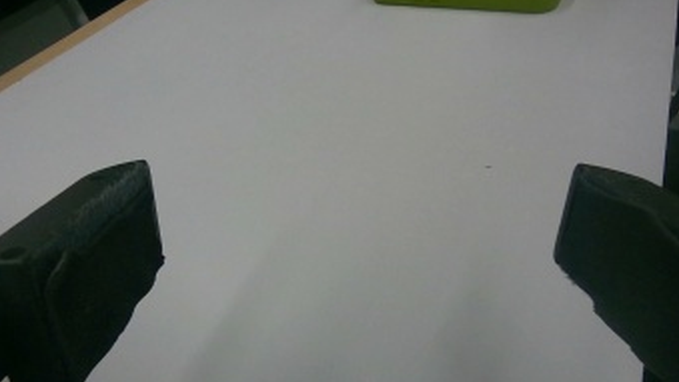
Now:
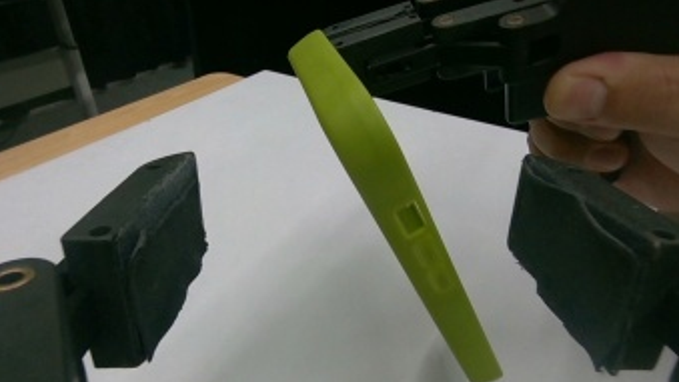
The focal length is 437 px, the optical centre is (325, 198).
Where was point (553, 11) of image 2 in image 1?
out of view
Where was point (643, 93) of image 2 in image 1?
out of view
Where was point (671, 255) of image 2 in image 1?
on the gripper
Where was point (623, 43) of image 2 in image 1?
out of view
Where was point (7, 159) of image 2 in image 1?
[55, 50]
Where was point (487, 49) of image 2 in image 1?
moved
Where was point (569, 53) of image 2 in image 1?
out of view
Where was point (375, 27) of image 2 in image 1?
moved
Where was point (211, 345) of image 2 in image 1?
[266, 101]
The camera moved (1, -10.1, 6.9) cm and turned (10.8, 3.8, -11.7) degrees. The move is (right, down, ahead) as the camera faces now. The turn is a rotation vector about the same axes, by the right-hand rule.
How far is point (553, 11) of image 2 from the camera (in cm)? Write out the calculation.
Same point in image 1: out of view, so can't triangulate
Estimated depth ~ 12.4 cm
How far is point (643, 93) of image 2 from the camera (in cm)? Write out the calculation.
Same point in image 1: out of view, so can't triangulate
Estimated depth ~ 12.7 cm
